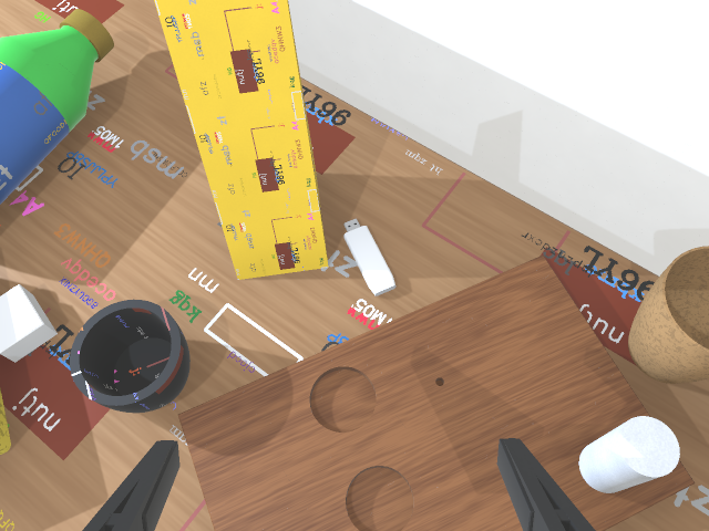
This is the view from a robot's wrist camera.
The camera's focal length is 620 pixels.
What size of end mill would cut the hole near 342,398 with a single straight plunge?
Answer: 3.2 cm
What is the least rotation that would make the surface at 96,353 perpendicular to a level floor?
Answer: 6 deg
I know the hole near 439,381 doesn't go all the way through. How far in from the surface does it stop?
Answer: 0.5 cm
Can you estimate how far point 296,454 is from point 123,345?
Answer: 10.8 cm
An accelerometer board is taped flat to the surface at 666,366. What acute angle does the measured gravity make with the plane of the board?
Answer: 7 deg
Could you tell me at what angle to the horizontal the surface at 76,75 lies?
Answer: 76 deg
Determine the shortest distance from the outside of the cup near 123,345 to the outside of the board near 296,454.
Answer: 0.8 cm
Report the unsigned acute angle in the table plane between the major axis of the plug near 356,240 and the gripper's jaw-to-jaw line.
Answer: 67 deg
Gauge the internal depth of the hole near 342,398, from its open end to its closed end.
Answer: 0.5 cm
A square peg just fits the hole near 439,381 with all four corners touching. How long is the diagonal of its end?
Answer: 0.4 cm
